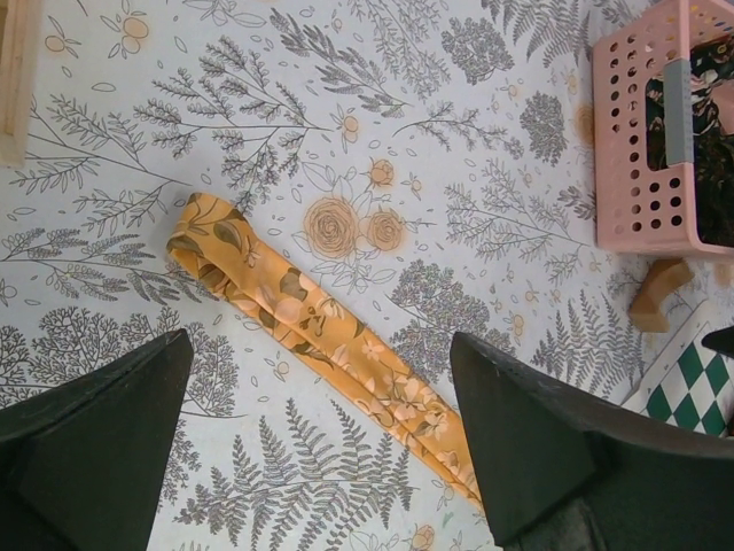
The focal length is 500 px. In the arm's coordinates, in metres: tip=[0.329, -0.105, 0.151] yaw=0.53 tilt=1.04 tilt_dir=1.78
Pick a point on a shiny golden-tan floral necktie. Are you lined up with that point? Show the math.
Shiny golden-tan floral necktie: at (215, 246)
Going straight down, the gripper lands at: (198, 333)
Gap right in the image: about -0.001 m
Gap up in the image: about 0.044 m
Image right, in the arm's axes = (cos(yaw), sin(yaw)) = (cos(0.53), sin(0.53)) = (0.863, 0.506)
Image up, in the arm's axes = (-sin(yaw), cos(yaw)) = (-0.506, 0.863)
Move = gap right * image right + gap up * image up = -0.001 * (0.863, 0.506) + 0.044 * (-0.506, 0.863) = (-0.023, 0.037) m
Goal = tip + move = (0.329, -0.105) + (-0.023, 0.037) = (0.306, -0.068) m
Length of the move = sqrt((-0.023)^2 + 0.037^2) = 0.044 m
Lined up (within 0.02 m)? 0.044 >= 0.02, so no
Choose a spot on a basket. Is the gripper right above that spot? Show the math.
Basket: at (647, 198)
Going straight down, the gripper lands at: (198, 333)
Gap right in the image: about 0.349 m
Gap up in the image: about 0.106 m
Image right, in the arm's axes = (cos(yaw), sin(yaw)) = (cos(0.53), sin(0.53)) = (0.863, 0.506)
Image up, in the arm's axes = (-sin(yaw), cos(yaw)) = (-0.506, 0.863)
Move = gap right * image right + gap up * image up = 0.349 * (0.863, 0.506) + 0.106 * (-0.506, 0.863) = (0.248, 0.268) m
Goal = tip + move = (0.329, -0.105) + (0.248, 0.268) = (0.577, 0.163) m
Length of the move = sqrt(0.248^2 + 0.268^2) = 0.365 m
Lined up (within 0.02 m)? 0.365 >= 0.02, so no
